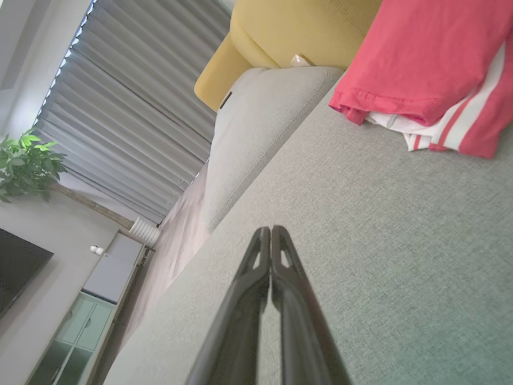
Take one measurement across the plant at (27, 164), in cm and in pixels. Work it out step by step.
Physical span: about 81.1 cm
Opposite edges: (6, 202), (41, 140)
Span in pixels = sqrt((41 - 6)^2 + (202 - 140)^2) = 71 px
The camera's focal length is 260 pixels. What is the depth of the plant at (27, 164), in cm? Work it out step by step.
Depth = focal length * physical span / span in pixels = 260 * 81.1 / 71 = 297.0 cm
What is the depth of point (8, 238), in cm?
233.2
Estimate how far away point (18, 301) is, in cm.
209.6
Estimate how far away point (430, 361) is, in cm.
12.9
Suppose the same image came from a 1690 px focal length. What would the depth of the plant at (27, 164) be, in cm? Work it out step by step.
Depth = focal length * physical span / span in pixels = 1690 * 81.1 / 71 = 1930.4 cm
